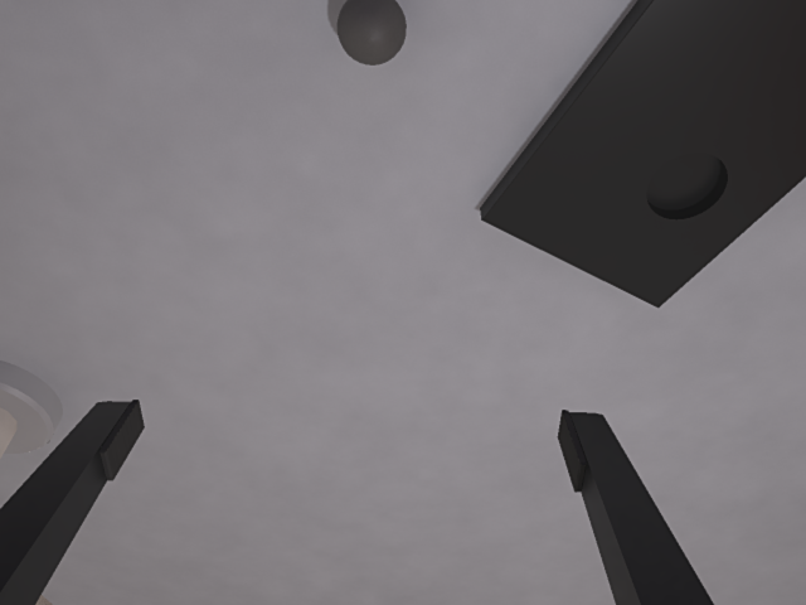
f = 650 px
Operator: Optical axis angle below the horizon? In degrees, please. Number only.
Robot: 48
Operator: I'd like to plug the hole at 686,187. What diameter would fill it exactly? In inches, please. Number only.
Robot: 1.6
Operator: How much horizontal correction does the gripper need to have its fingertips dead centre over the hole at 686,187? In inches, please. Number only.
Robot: 6.8
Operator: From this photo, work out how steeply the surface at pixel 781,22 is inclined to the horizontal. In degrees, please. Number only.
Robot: 0
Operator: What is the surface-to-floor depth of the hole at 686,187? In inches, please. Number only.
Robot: 0.4
